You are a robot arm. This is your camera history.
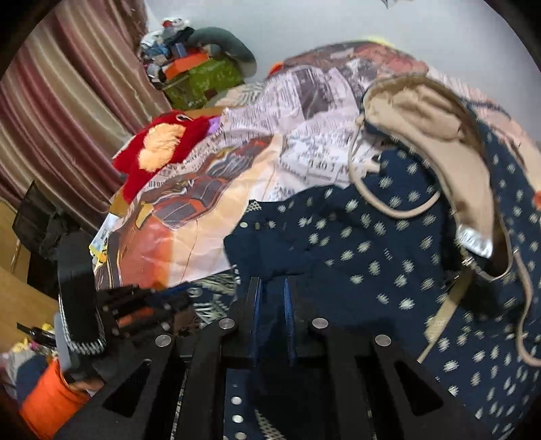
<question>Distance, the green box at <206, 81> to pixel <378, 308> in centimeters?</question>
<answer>145.5cm</answer>
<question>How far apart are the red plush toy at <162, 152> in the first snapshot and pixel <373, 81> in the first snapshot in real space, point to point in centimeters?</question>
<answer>48.6cm</answer>
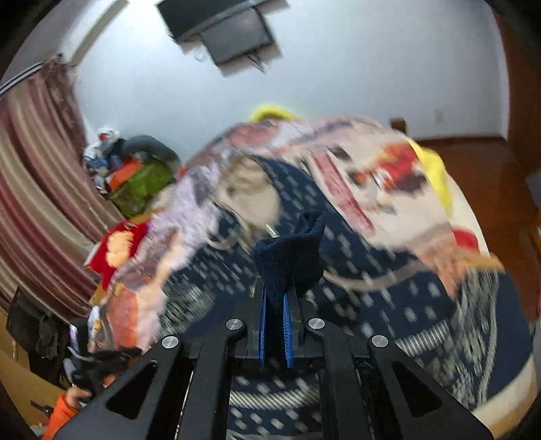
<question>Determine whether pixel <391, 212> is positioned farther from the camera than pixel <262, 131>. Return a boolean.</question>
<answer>false</answer>
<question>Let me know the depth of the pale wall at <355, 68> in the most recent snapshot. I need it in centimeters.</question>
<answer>92.8cm</answer>
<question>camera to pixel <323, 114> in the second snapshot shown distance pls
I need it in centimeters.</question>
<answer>121.6cm</answer>
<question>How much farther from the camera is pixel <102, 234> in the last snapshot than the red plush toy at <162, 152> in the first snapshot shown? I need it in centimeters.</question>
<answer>95.2cm</answer>
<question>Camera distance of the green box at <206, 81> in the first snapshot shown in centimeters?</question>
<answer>104.9cm</answer>
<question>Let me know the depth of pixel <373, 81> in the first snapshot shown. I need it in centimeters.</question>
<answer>30.4cm</answer>
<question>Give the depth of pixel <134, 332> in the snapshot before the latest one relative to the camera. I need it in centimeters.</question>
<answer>14.1cm</answer>
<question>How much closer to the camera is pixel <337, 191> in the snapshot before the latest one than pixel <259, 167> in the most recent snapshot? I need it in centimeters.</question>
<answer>20.4cm</answer>
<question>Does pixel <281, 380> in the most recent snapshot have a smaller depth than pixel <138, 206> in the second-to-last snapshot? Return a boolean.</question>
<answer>true</answer>
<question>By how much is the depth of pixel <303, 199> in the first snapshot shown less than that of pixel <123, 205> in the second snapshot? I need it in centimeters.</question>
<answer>118.0cm</answer>
